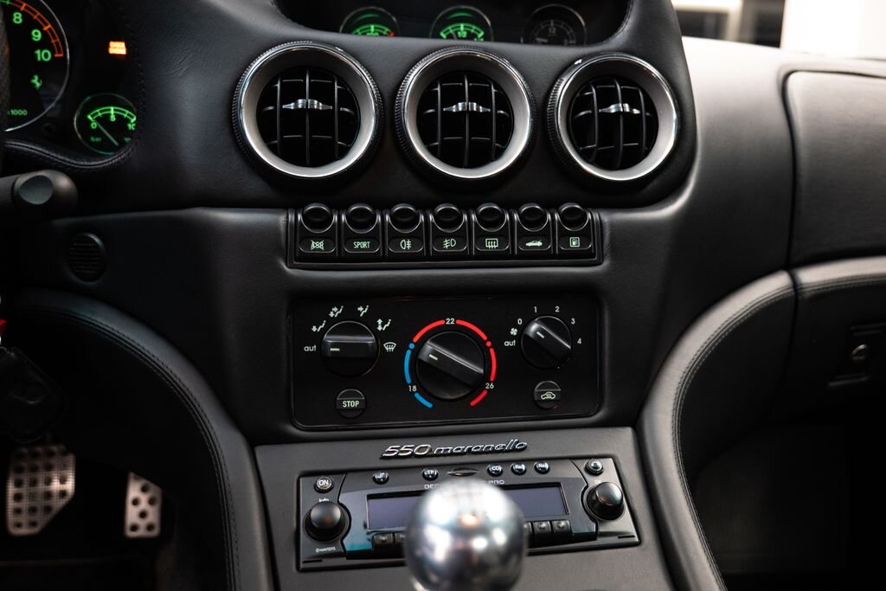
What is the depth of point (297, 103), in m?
0.436
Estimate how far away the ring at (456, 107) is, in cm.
46.1
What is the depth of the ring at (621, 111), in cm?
47.7
